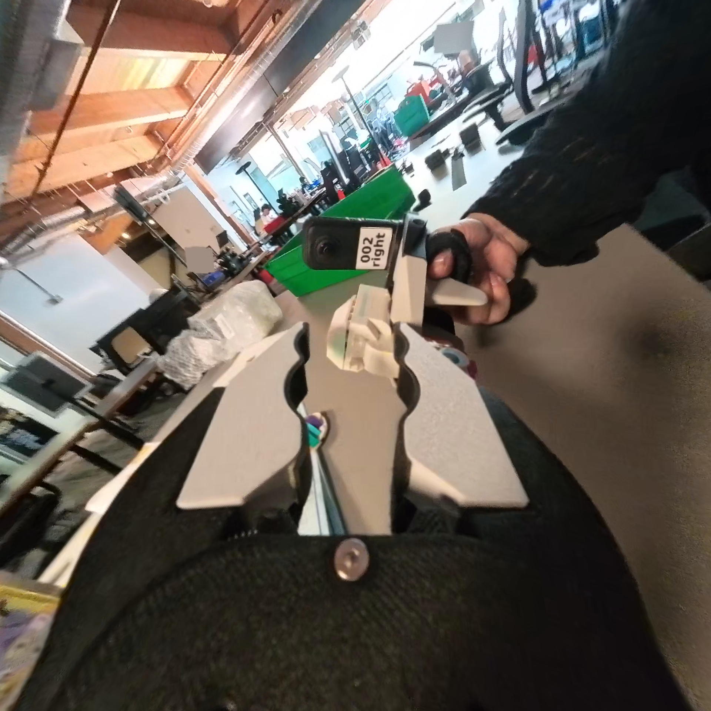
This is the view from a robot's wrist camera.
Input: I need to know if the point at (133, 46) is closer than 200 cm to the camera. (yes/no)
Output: no
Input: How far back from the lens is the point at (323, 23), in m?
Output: It's 4.585 m away.
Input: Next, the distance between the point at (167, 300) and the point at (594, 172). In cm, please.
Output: About 227.5 cm.
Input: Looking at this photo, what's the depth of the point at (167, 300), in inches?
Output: It's about 78.2 in away.
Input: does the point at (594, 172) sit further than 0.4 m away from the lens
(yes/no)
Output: no
